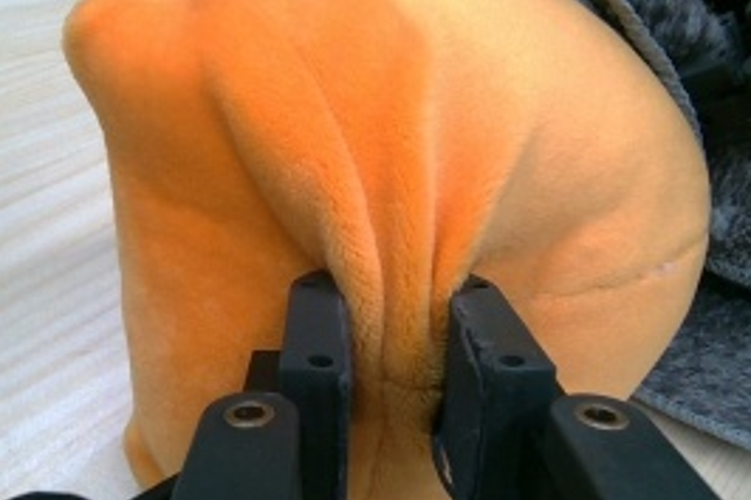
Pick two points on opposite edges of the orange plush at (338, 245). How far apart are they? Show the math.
Real size ≈ 12.1 cm
Edge pixels: (124, 279), (707, 189)
Size in pixels = √((707 - 124)² + (279 - 189)²) = 590 px
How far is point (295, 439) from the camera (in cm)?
6.7
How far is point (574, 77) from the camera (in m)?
0.123
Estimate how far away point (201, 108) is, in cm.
9.5
